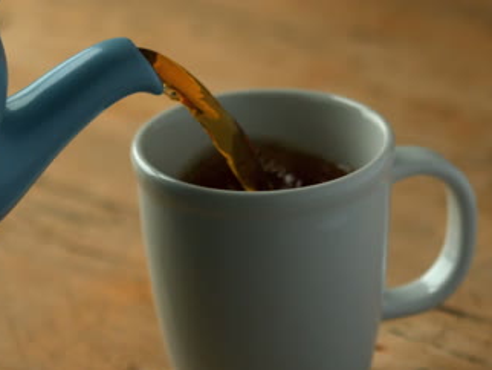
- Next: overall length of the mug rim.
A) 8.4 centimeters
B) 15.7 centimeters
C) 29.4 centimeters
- A)
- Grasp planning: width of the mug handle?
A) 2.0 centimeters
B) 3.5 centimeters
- B)
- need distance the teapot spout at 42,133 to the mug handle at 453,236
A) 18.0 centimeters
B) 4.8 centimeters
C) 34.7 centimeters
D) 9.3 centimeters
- A)
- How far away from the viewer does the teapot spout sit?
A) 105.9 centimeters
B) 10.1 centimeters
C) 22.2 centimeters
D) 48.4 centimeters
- D)
